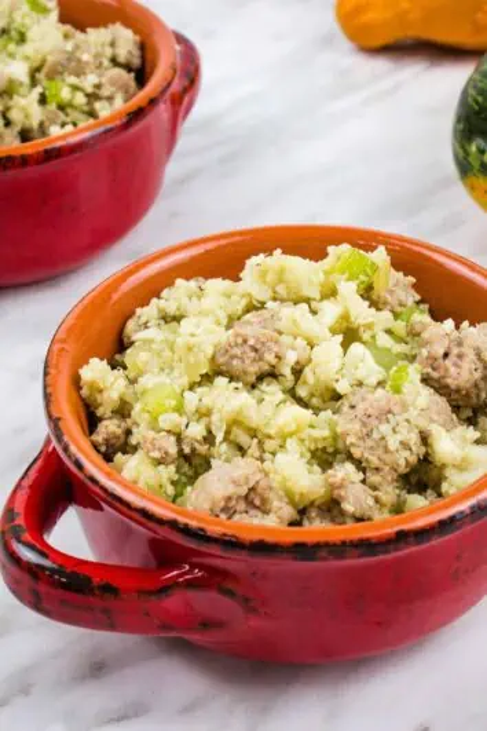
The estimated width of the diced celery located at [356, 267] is 11 mm.
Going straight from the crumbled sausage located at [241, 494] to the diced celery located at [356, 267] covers 92 mm.
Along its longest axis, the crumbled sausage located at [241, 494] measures 26 mm.
